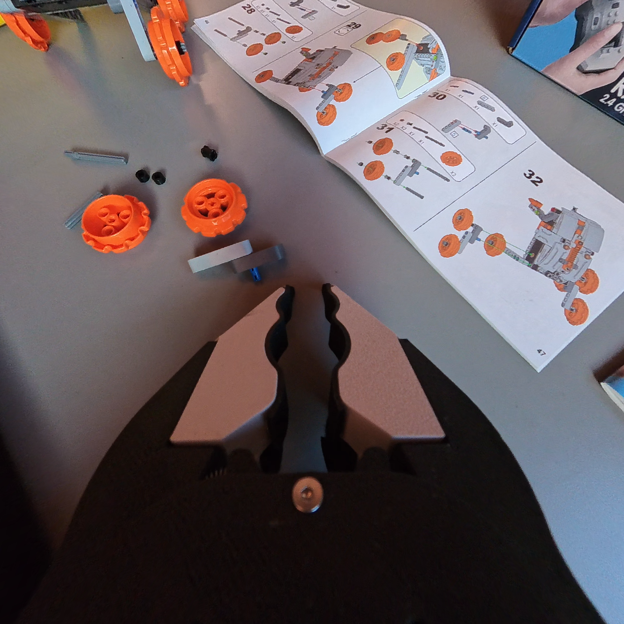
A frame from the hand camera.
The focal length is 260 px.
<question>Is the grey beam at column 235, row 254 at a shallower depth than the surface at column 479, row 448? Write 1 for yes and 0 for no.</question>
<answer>0</answer>
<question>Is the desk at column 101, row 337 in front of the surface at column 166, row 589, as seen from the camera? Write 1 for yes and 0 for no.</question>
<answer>0</answer>
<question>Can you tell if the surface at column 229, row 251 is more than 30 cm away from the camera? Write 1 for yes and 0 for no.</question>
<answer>0</answer>
